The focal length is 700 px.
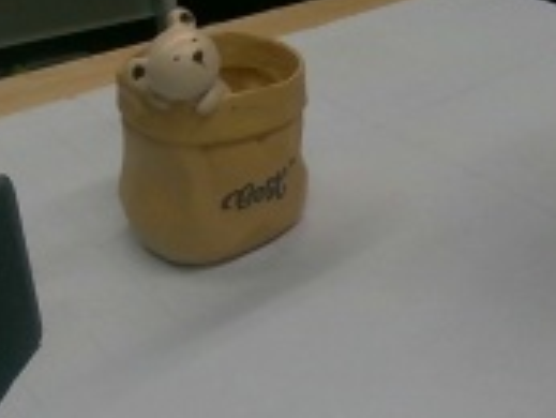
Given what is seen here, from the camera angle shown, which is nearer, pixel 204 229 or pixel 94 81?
pixel 204 229

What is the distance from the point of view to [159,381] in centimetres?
25.4

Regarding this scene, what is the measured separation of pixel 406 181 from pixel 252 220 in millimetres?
103

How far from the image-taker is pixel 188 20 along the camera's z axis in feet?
0.865

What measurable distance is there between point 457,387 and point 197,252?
0.121 metres

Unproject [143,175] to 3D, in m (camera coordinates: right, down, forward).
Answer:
(-0.054, -0.013, 0.292)

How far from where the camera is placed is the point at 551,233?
325mm

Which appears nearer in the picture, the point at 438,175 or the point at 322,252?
the point at 322,252

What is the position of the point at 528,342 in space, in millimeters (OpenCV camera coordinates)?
(99, 53, 264)

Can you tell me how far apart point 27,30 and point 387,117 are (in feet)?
4.937

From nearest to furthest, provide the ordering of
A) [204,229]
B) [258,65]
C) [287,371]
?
1. [287,371]
2. [204,229]
3. [258,65]

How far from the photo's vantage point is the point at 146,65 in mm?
254

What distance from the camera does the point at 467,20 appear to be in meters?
0.565

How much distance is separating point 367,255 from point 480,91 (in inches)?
7.76

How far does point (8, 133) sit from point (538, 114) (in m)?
0.318

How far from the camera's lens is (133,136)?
0.949 feet

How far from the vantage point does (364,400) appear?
244 millimetres

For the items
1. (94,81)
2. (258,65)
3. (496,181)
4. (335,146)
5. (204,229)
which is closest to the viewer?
(204,229)

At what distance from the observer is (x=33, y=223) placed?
0.338 metres

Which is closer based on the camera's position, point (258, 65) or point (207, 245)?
point (207, 245)

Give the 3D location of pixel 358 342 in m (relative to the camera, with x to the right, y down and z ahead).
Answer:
(0.032, 0.052, 0.268)

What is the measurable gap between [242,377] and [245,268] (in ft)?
0.211

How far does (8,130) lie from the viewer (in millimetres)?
417
